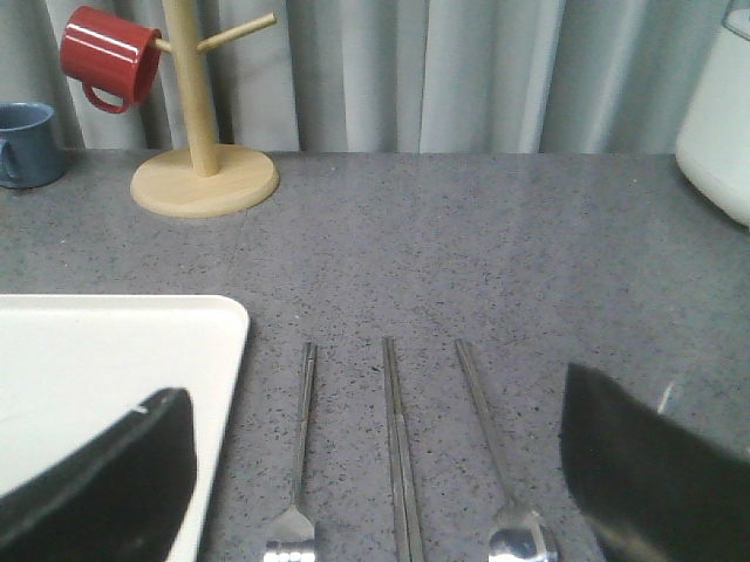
Question: Which one, the tray seen at (82, 356) or the fork seen at (290, 543), is farther from the gripper's fingertips?
Answer: tray

Question: Horizontally, is the shiny spoon seen at (522, 537) to the left or right of the gripper in the frame?
Answer: right

Question: Picture-wise, is the tray seen at (82, 356) up or down from the shiny spoon seen at (522, 537)?
Answer: up

